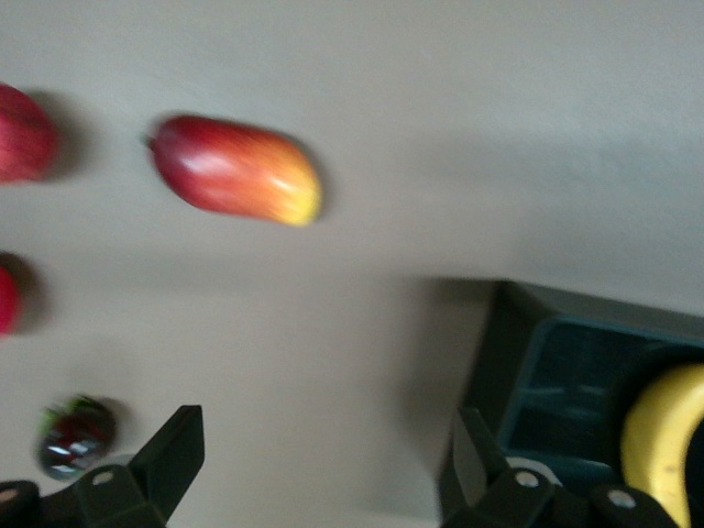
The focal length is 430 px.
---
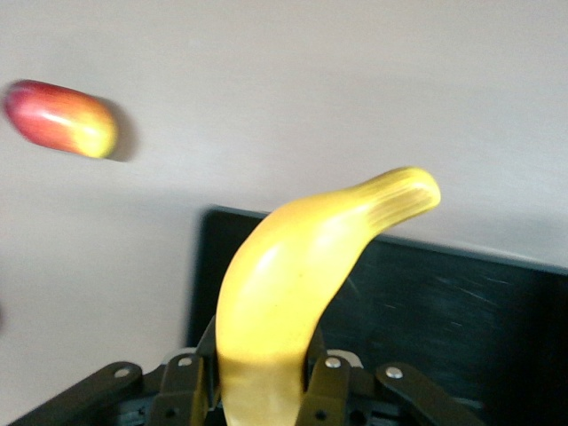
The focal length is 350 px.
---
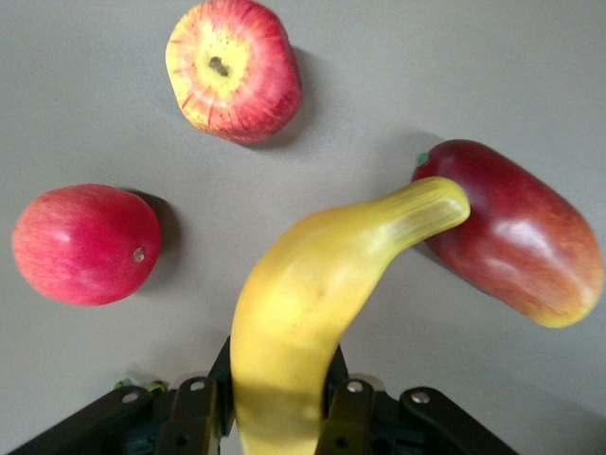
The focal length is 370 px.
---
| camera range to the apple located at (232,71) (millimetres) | 174 |
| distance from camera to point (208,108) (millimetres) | 178 |
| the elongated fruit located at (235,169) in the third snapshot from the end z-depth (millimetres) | 277 |
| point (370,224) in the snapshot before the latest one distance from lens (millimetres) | 127 |
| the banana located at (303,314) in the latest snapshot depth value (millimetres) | 126 |
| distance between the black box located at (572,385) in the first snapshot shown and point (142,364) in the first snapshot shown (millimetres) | 389 |
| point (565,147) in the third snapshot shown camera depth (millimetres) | 217 |
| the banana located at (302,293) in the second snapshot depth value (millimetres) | 121 |
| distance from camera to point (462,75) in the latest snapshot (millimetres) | 218 |
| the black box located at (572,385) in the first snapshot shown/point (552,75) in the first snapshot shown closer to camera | point (552,75) in the first snapshot shown |
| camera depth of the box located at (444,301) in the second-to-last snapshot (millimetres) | 324 |
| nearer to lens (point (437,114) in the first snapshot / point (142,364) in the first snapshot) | point (437,114) in the first snapshot |
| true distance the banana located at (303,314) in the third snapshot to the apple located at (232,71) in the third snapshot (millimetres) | 120 |
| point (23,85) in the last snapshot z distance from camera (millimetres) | 258 |
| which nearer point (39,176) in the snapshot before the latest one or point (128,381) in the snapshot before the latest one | point (128,381) in the snapshot before the latest one |
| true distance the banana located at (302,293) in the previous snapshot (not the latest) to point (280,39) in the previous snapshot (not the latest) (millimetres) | 292 |
